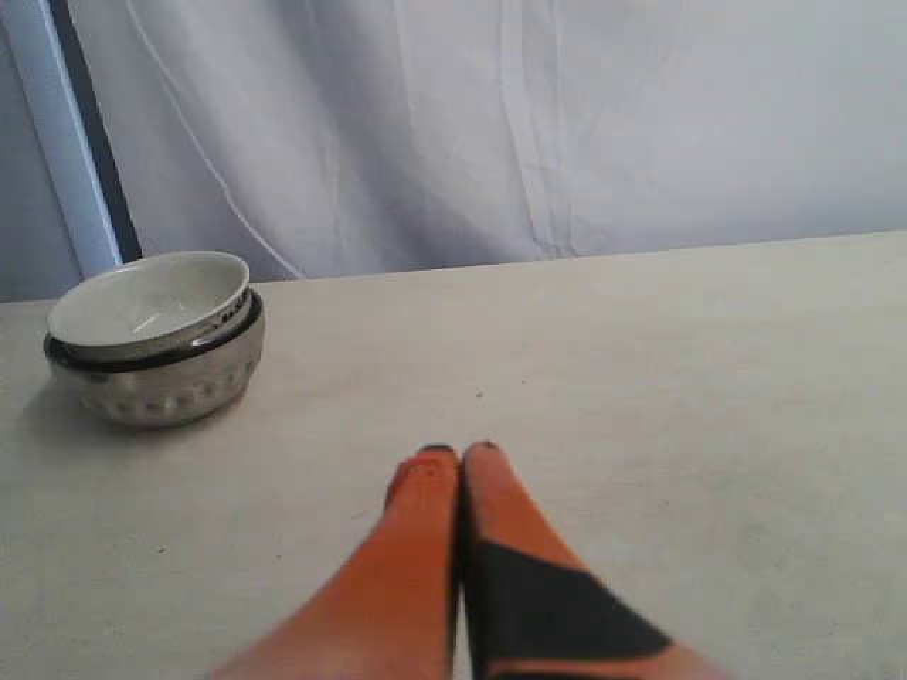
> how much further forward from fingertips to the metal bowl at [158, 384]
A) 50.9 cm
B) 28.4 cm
B) 28.4 cm
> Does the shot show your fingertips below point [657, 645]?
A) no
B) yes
A) no
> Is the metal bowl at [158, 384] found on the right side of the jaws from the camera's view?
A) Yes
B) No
B) No
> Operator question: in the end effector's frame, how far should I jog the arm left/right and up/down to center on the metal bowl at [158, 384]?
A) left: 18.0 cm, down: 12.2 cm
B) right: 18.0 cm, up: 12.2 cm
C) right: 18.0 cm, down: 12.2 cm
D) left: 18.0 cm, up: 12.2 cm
A) left: 18.0 cm, down: 12.2 cm
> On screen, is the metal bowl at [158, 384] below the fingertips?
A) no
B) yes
A) no
